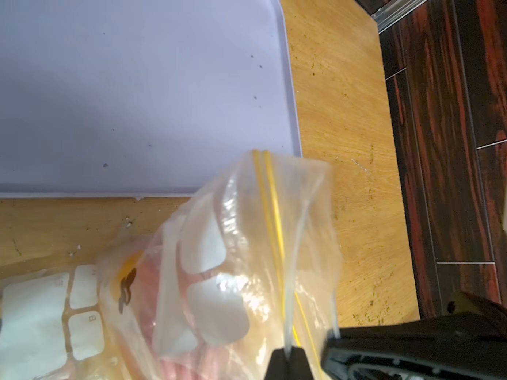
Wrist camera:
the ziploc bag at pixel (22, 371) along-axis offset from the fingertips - 0.9 inches
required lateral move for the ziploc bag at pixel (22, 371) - Left
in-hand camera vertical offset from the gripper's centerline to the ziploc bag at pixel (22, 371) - Down by 1.6 inches
